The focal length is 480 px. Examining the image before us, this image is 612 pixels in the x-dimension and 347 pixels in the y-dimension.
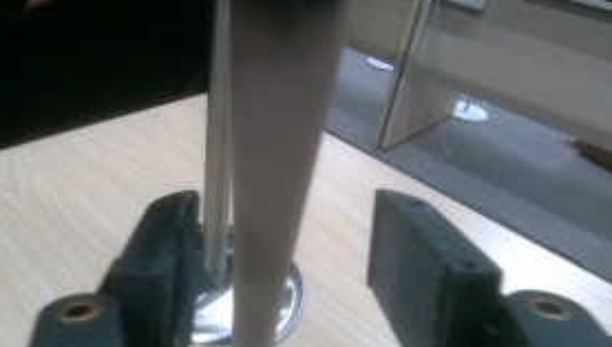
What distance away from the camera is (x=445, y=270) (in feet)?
0.249

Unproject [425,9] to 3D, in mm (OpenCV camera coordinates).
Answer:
(394, -549, 1709)

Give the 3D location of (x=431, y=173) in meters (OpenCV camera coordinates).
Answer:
(0.477, 0.003, 1.934)

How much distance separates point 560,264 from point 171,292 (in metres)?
0.487

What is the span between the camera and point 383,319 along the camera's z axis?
0.379m

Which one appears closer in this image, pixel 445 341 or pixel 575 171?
pixel 445 341

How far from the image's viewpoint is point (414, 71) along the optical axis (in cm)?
184.2

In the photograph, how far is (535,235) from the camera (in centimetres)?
170.1

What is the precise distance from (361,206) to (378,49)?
1495 millimetres

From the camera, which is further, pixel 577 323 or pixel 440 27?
pixel 440 27

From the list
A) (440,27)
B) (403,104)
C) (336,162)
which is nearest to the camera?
(336,162)

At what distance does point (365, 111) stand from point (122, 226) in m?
1.952

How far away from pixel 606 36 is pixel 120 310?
166.5 cm

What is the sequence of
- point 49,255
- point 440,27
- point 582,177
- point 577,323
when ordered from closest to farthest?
1. point 577,323
2. point 49,255
3. point 440,27
4. point 582,177

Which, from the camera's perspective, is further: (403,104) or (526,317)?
(403,104)

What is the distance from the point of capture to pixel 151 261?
0.242 feet

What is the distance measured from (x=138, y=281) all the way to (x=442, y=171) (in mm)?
1966

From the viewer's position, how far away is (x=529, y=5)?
1536mm

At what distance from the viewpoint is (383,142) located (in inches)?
77.47

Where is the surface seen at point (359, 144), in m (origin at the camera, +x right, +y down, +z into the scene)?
(0.208, -0.115, 2.004)

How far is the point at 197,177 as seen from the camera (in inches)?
19.48

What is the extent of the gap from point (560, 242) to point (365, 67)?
145.1cm

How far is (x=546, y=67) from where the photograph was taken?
1.564m
